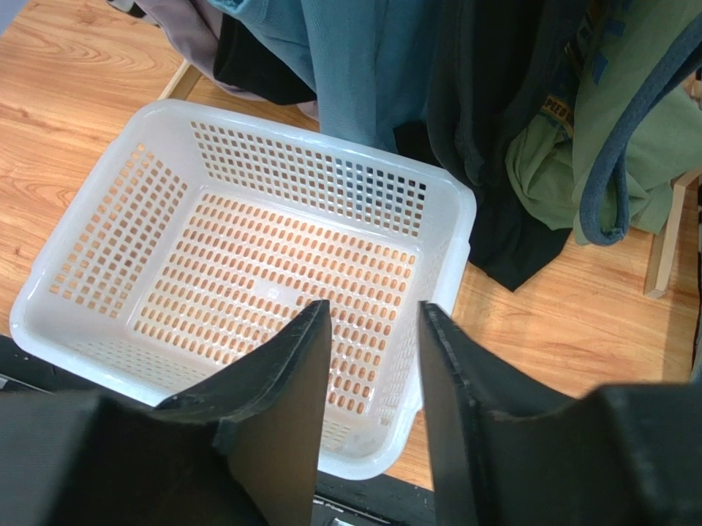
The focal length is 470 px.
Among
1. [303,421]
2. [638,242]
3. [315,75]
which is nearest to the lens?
[303,421]

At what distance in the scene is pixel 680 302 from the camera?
45.3 cm

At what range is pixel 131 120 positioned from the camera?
46.8 cm

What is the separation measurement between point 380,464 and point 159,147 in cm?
37.4

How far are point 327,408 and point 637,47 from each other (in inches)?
14.61

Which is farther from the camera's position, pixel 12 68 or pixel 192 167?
pixel 12 68

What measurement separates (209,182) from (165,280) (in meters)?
0.120

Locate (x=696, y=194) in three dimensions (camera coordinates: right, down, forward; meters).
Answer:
(0.377, -0.075, 0.490)

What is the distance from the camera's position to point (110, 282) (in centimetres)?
47.7

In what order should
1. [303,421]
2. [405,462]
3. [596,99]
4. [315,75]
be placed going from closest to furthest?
[303,421], [596,99], [315,75], [405,462]

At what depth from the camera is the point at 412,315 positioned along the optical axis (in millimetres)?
455

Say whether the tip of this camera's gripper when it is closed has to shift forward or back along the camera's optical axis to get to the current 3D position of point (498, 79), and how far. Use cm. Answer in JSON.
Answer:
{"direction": "forward", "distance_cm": 11.8}

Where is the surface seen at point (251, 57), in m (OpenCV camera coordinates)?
(-0.077, -0.160, 0.368)

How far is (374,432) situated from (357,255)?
0.190m

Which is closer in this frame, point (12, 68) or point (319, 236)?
point (319, 236)

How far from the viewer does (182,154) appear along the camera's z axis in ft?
1.674

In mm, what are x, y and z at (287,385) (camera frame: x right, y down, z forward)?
(-11, 22, 87)

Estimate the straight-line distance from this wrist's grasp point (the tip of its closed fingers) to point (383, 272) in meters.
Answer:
0.346

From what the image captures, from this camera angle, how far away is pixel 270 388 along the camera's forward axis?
84 millimetres

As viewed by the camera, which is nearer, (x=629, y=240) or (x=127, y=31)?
(x=629, y=240)

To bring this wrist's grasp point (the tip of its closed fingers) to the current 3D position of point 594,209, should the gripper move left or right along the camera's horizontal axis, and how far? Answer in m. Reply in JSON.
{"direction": "right", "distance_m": 0.154}

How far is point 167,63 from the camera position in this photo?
636mm

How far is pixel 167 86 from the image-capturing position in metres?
0.622

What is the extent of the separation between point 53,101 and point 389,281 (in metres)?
0.507

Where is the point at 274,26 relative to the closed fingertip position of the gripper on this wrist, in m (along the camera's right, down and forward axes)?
(-0.054, -0.161, 0.140)

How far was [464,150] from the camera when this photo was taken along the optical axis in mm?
327

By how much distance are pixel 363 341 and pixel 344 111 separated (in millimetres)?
221
